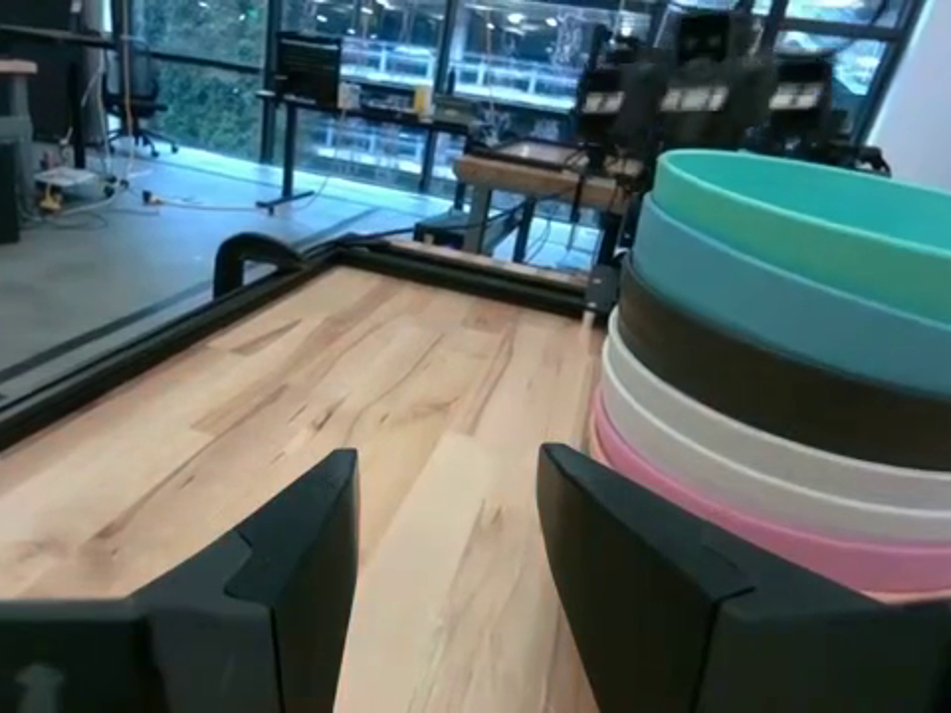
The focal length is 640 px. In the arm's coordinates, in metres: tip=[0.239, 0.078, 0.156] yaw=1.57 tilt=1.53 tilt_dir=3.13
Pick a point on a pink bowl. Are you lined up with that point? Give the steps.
Pink bowl: at (906, 567)
Going straight down, the gripper lands: below the image
Error right in the image: about 0.141 m
Error up in the image: about 0.047 m
Image right, in the arm's axes = (cos(yaw), sin(yaw)) = (cos(1.57), sin(1.57)) = (0.001, 1.000)
Image up, in the arm's axes = (-sin(yaw), cos(yaw)) = (-1.000, 0.001)
Move = error right * image right + error up * image up = 0.141 * (0.001, 1.000) + 0.047 * (-1.000, 0.001) = (-0.047, 0.141) m
New position = tip + move = (0.239, 0.078) + (-0.047, 0.141) = (0.192, 0.219) m
Distance to move = sqrt((-0.047)^2 + 0.141^2) = 0.149 m
Lined up (within 0.02 m)? 0.149 >= 0.02, so no
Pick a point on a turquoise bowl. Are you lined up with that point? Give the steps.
Turquoise bowl: at (916, 274)
Going straight down, the gripper lands: below the image
Error right in the image: about 0.109 m
Error up in the image: about 0.051 m
Image right, in the arm's axes = (cos(yaw), sin(yaw)) = (cos(1.57), sin(1.57)) = (0.001, 1.000)
Image up, in the arm's axes = (-sin(yaw), cos(yaw)) = (-1.000, 0.001)
Move = error right * image right + error up * image up = 0.109 * (0.001, 1.000) + 0.051 * (-1.000, 0.001) = (-0.051, 0.109) m
New position = tip + move = (0.239, 0.078) + (-0.051, 0.109) = (0.188, 0.187) m
Distance to move = sqrt((-0.051)^2 + 0.109^2) = 0.120 m
Lined up (within 0.02 m)? 0.120 >= 0.02, so no
